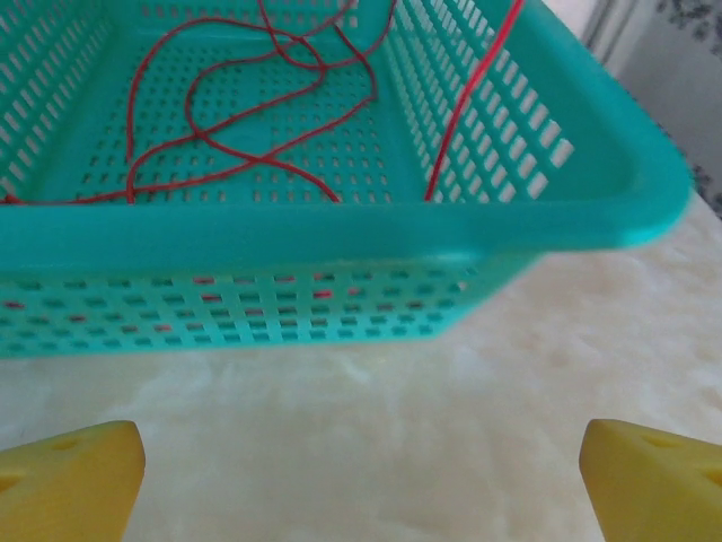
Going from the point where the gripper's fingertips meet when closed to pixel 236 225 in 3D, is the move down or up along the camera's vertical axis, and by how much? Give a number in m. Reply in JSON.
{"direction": "up", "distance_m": 0.045}

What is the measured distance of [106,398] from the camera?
0.17 metres

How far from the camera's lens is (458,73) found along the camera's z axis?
8.60 inches

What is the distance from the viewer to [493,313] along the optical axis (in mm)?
210

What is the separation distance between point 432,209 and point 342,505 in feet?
0.37

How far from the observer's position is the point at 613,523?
0.08 metres

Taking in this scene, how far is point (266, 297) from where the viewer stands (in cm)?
13.0

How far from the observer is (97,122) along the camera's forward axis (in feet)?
0.86

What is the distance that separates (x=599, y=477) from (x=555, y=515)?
8.3cm

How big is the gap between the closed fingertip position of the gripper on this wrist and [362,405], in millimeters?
83

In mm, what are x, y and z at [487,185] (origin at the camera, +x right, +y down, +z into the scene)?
(52, -37, 182)

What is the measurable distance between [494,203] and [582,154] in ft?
0.19

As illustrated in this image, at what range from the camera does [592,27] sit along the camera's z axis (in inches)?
17.37

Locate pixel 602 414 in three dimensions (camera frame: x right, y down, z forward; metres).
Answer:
(0.100, 0.058, 0.182)

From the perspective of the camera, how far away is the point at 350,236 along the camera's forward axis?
0.09 meters

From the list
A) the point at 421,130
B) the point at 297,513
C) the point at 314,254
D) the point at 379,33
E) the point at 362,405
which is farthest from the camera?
the point at 379,33

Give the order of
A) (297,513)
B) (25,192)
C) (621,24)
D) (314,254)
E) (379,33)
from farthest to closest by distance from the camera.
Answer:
(621,24)
(379,33)
(25,192)
(297,513)
(314,254)

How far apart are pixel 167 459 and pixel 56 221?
107 millimetres

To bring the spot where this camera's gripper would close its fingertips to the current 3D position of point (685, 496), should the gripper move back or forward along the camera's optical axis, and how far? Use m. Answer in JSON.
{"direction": "back", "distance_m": 0.027}

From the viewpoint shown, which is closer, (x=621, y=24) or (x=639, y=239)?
(x=639, y=239)

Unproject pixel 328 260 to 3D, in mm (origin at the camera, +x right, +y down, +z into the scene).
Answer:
(-6, -3, 85)

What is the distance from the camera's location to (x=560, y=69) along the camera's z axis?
0.15 metres

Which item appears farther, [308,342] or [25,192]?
[25,192]

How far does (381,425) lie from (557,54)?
14.8cm

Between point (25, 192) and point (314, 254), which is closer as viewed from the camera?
point (314, 254)

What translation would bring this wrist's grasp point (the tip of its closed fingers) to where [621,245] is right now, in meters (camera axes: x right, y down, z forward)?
(0.057, -0.042, 0.004)

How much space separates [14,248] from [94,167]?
0.19 m
